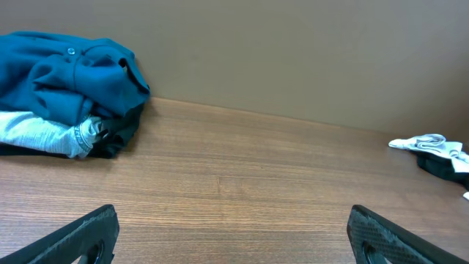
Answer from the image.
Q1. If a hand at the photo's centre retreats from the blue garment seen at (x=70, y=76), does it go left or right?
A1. Right.

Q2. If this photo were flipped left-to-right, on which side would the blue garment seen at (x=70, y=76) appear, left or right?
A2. Right.

